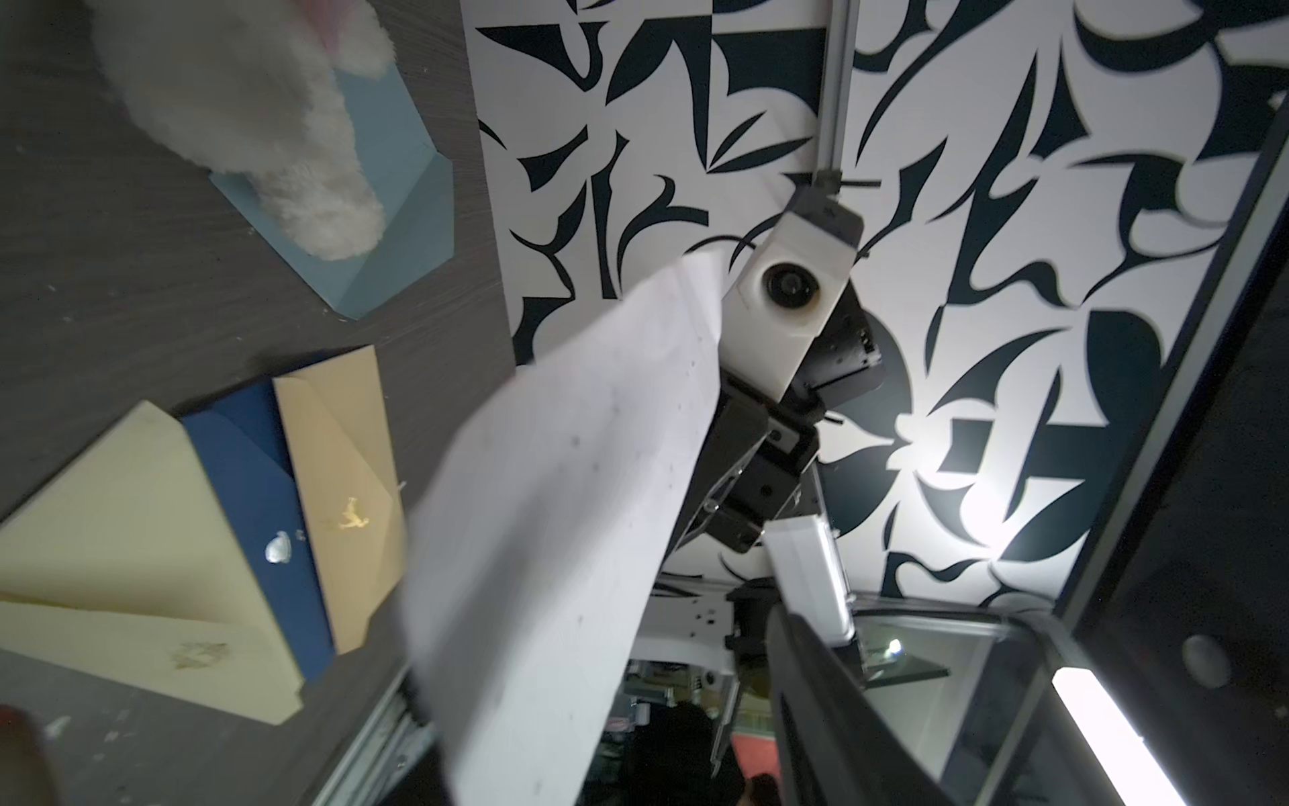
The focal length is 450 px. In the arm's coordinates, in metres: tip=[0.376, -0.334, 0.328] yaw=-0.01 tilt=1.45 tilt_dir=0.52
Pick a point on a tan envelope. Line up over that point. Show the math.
Tan envelope: pixel (328, 395)
Spot straight below the gripper: left of the picture
Error right in the picture ≈ 0.218 m
Error up in the picture ≈ 0.060 m
Picture right, in the arm's axes = (cos(yaw), sin(yaw)) = (cos(-0.01), sin(-0.01)) = (1.000, -0.010)
Picture up, in the arm's axes = (-sin(yaw), cos(yaw)) = (0.010, 1.000)
Move = error right × picture right + error up × picture up = 0.218 × (1.000, -0.010) + 0.060 × (0.010, 1.000) = (0.219, 0.058) m
Goal = tip + move = (0.376, -0.334) + (0.219, 0.058) = (0.595, -0.276) m
Distance to move = √(0.219² + 0.058²) = 0.227 m
Lined up before the move (within 0.02 m)? 0.227 ≥ 0.02, so no
